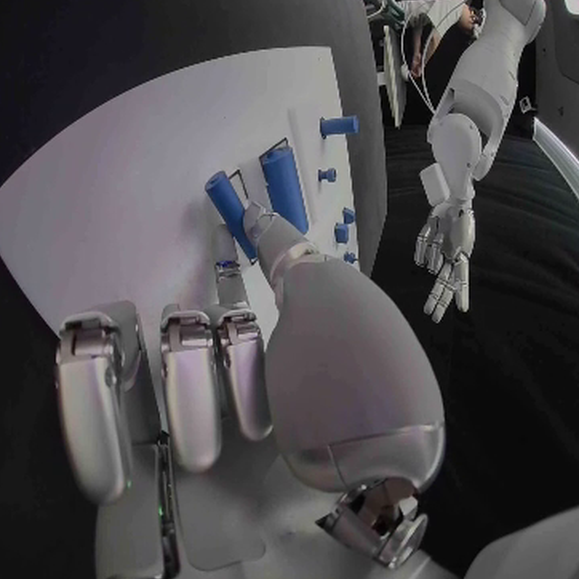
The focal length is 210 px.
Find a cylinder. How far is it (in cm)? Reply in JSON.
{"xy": [279, 167], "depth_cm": 14.9}
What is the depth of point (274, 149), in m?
0.157
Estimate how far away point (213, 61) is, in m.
0.120
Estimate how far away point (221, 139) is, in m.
0.137
